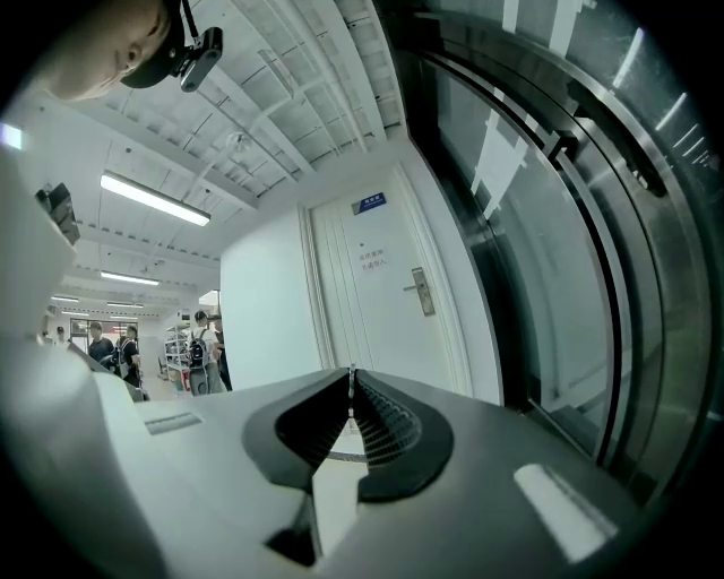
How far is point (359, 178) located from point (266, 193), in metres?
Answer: Estimated: 1.215 m.
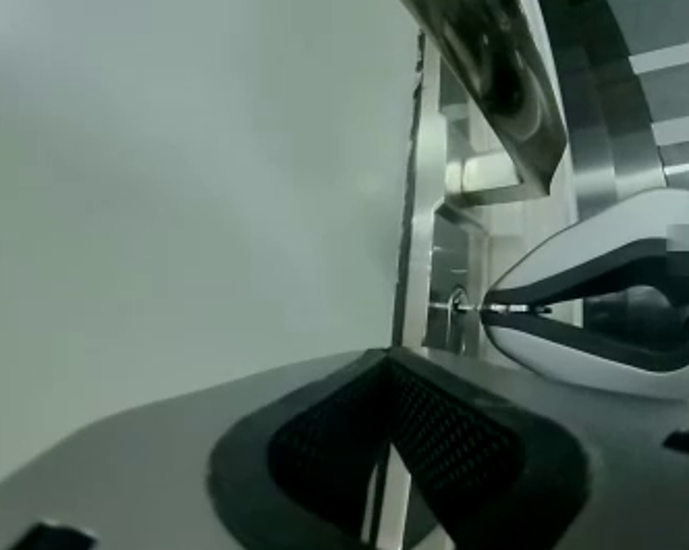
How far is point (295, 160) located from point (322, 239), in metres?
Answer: Estimated: 0.028 m.
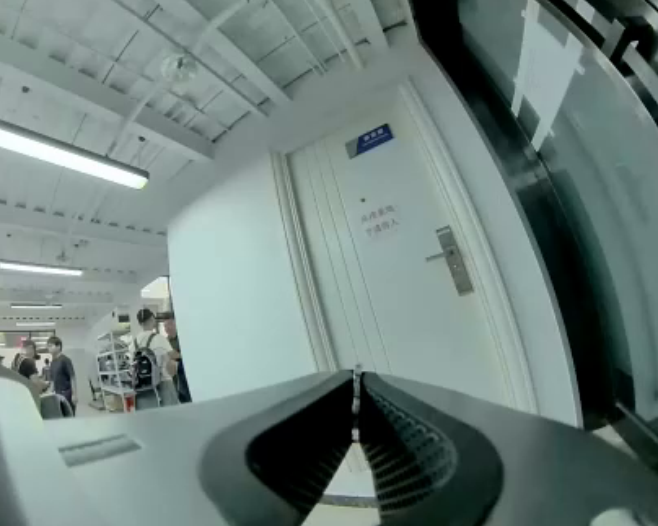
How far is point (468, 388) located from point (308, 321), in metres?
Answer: Estimated: 0.923 m.
